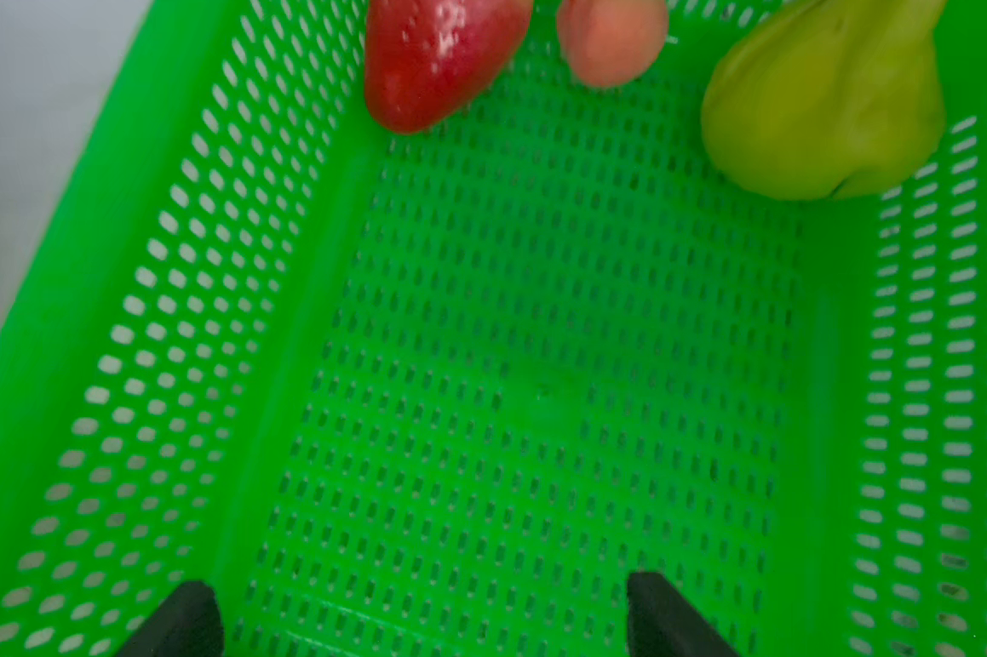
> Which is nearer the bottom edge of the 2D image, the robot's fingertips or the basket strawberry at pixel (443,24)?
The robot's fingertips are closer to the bottom edge than the basket strawberry at pixel (443,24).
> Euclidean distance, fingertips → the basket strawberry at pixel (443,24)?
Estimated at 16.9 centimetres.
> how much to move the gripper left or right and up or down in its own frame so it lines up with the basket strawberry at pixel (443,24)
Move the gripper 1.3 centimetres right and 7.2 centimetres up.
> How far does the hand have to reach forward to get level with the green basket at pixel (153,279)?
I'd say 7.3 centimetres.
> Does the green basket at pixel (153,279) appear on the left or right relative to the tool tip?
Left, judging by the image.
